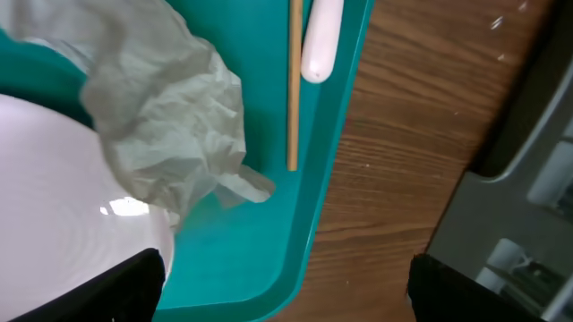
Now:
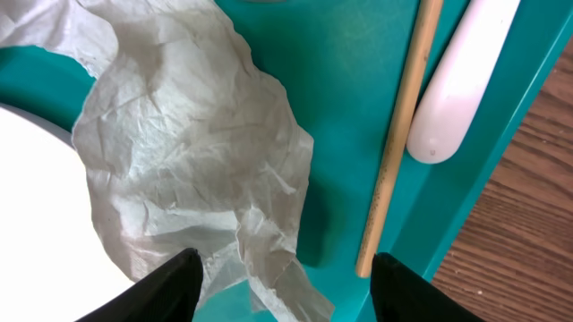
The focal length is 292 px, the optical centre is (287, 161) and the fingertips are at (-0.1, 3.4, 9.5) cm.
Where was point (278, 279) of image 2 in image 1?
[239, 170]
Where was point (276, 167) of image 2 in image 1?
[220, 101]
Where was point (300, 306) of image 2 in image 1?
[255, 181]
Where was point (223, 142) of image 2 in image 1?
[180, 90]
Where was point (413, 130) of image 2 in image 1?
[303, 62]
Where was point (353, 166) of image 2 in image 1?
[270, 95]
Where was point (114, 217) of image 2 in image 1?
[115, 157]
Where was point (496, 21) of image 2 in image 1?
out of view
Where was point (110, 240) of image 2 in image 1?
[117, 173]
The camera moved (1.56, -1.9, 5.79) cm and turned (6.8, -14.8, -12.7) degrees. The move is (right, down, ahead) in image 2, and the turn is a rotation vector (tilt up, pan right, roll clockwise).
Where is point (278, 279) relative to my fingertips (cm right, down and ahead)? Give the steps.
Same point in image 1: (239, 170)
Lens distortion: small
Without the rotation = (239, 170) rotated by (-6.8, 14.8, 12.7) degrees = (310, 202)
Parallax in y = 202 − 279 = -77 px
Pixels from centre = 202 − 161 = 41 px
Depth = (focal length × move down − pixels from centre × move ahead) ÷ parallax = (292 × (-1.9) − 41 × 5.79) ÷ (-77) = (-554.8 − 237.39) ÷ (-77) = -792.19 ÷ (-77) = 10.3 cm
Right of the camera = (x − centre x) × depth ÷ focal length = (278 − 287) × 10.3 ÷ 292 = -0.3 cm
Down from the camera = (y − centre y) × depth ÷ focal length = (279 − 161) × 10.3 ÷ 292 = 4.2 cm
Offset = (right, down, depth) − fingertips = (-0.3, 4.2, 10.3) − (-0.1, 3.4, 9.5) = (-0.2, 0.8, 0.8) cm
If I closed now, would that point be between the fingertips? maybe
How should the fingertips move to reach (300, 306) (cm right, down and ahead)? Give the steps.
Same point in image 1: (255, 181)
Lens distortion: small
Without the rotation = (255, 181) rotated by (-6.8, 14.8, 12.7) degrees = (323, 217)
Parallax in y = 217 − 306 = -89 px
Pixels from centre = 217 − 161 = 56 px
Depth = (focal length × move down − pixels from centre × move ahead) ÷ parallax = (292 × (-1.9) − 56 × 5.79) ÷ (-89) = (-554.8 − 324.24) ÷ (-89) = -879.04 ÷ (-89) = 9.9 cm
Right of the camera = (x − centre x) × depth ÷ focal length = (300 − 287) × 9.9 ÷ 292 = 0.4 cm
Down from the camera = (y − centre y) × depth ÷ focal length = (306 − 161) × 9.9 ÷ 292 = 4.9 cm
Offset = (right, down, depth) − fingertips = (0.4, 4.9, 9.9) − (-0.1, 3.4, 9.5) = (0.5, 1.5, 0.4) cm
If I closed now, would that point be between the fingertips? maybe
